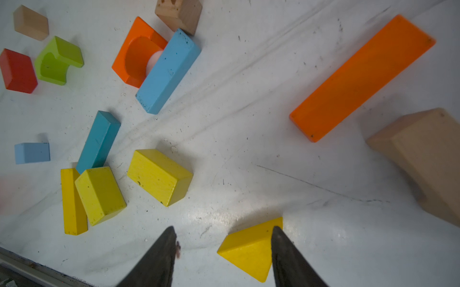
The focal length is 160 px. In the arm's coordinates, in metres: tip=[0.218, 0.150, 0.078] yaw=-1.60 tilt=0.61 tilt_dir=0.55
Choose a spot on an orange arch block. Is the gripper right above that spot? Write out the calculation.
Orange arch block: pixel (144, 42)
Spot straight below the gripper: (248, 201)
Offset right in the image ≈ -0.107 m
Offset up in the image ≈ 0.154 m
Image right, in the arm's axes = (cos(yaw), sin(yaw)) = (cos(-1.60), sin(-1.60)) = (-0.029, -1.000)
Image up, in the arm's axes = (-sin(yaw), cos(yaw)) = (1.000, -0.029)
Move = offset right × image right + offset up × image up = -0.107 × (-0.029, -1.000) + 0.154 × (1.000, -0.029) = (0.157, 0.103) m
Target = tip + move = (0.218, 0.150) + (0.157, 0.103) = (0.375, 0.253) m
Distance to move = √(0.157² + 0.103²) = 0.188 m
Lined up (within 0.02 m)? 0.188 ≥ 0.02, so no
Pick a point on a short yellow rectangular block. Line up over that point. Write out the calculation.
Short yellow rectangular block: pixel (99, 192)
Spot straight below the gripper: (248, 201)
Offset right in the image ≈ -0.176 m
Offset up in the image ≈ -0.003 m
Image right, in the arm's axes = (cos(yaw), sin(yaw)) = (cos(-1.60), sin(-1.60)) = (-0.029, -1.000)
Image up, in the arm's axes = (-sin(yaw), cos(yaw)) = (1.000, -0.029)
Move = offset right × image right + offset up × image up = -0.176 × (-0.029, -1.000) + (-0.003) × (1.000, -0.029) = (0.002, 0.176) m
Target = tip + move = (0.218, 0.150) + (0.002, 0.176) = (0.220, 0.326) m
Distance to move = √(0.002² + 0.176²) = 0.176 m
Lined up to begin with (within 0.02 m)? 0.176 ≥ 0.02, so no
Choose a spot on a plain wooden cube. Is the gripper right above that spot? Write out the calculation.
Plain wooden cube: pixel (34, 26)
Spot straight below the gripper: (248, 201)
Offset right in the image ≈ -0.342 m
Offset up in the image ≈ 0.230 m
Image right, in the arm's axes = (cos(yaw), sin(yaw)) = (cos(-1.60), sin(-1.60)) = (-0.029, -1.000)
Image up, in the arm's axes = (-sin(yaw), cos(yaw)) = (1.000, -0.029)
Move = offset right × image right + offset up × image up = -0.342 × (-0.029, -1.000) + 0.230 × (1.000, -0.029) = (0.240, 0.335) m
Target = tip + move = (0.218, 0.150) + (0.240, 0.335) = (0.458, 0.485) m
Distance to move = √(0.240² + 0.335²) = 0.412 m
Lined up (within 0.02 m)? 0.412 ≥ 0.02, so no
